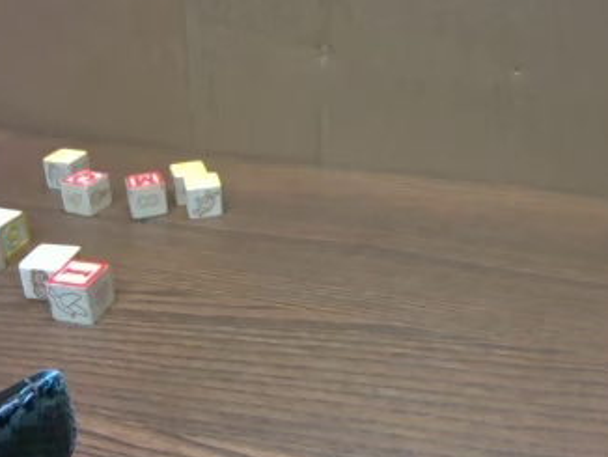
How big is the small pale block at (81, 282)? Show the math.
True size ≈ 4.2 cm
Edges: (81, 260), (81, 323)
Size in pixels = 323 - 260 = 63 px
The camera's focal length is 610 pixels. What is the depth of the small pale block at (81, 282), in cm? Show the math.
Distance = focal length · true size / size in pixels = 610 · 4.2 / 63 = 40.7 cm
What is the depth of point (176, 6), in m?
0.630
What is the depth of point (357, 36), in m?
0.601
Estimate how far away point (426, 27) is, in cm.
58.3
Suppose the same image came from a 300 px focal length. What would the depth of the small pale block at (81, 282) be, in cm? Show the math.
Distance = focal length · true size / size in pixels = 300 · 4.2 / 63 = 20.0 cm
